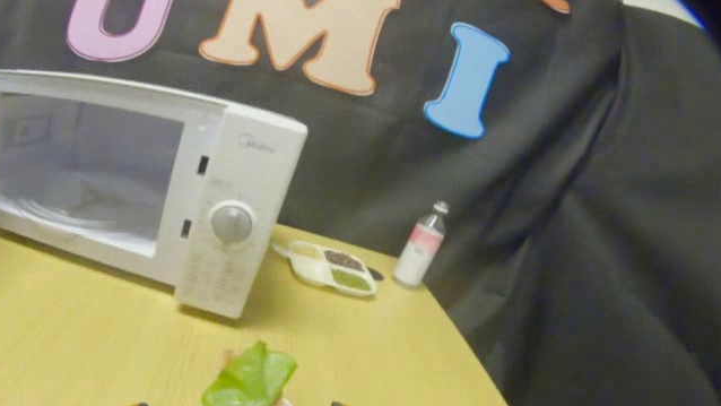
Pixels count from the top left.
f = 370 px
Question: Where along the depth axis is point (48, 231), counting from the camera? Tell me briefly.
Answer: In camera coordinates, point (48, 231) has a depth of 32 cm.

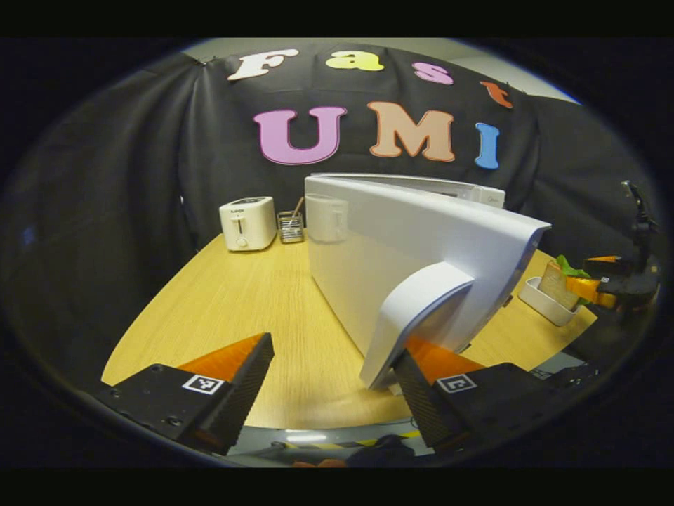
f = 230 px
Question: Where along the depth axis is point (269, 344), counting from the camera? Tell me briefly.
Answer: In camera coordinates, point (269, 344) has a depth of 13 cm.

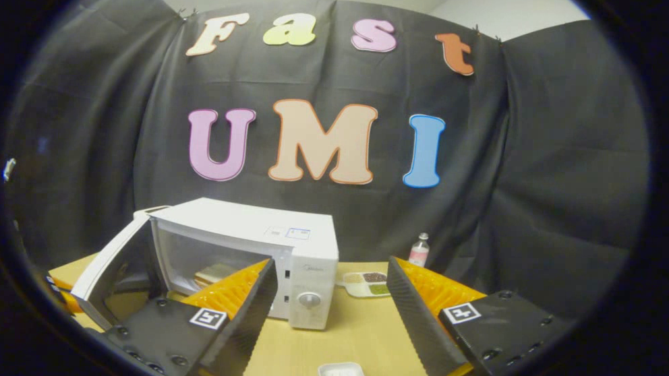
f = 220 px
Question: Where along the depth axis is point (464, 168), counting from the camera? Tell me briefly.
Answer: In camera coordinates, point (464, 168) has a depth of 78 cm.

